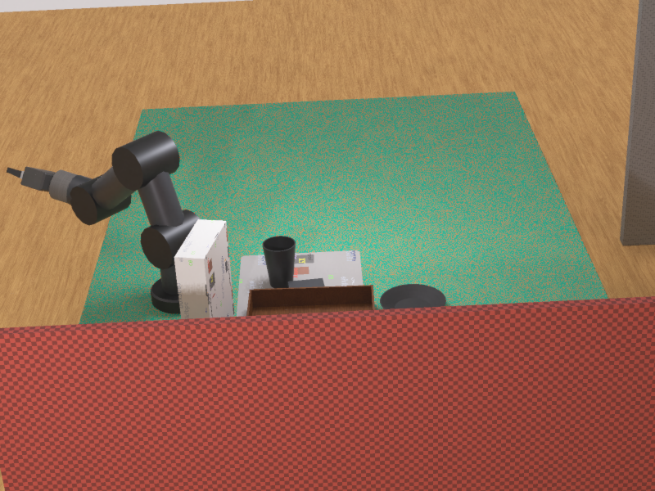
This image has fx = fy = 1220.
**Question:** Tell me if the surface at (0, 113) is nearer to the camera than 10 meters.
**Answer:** yes

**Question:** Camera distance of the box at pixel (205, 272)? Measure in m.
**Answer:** 2.41

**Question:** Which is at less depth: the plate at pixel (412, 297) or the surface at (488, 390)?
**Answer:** surface at (488, 390)

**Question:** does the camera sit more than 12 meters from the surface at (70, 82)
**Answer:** no

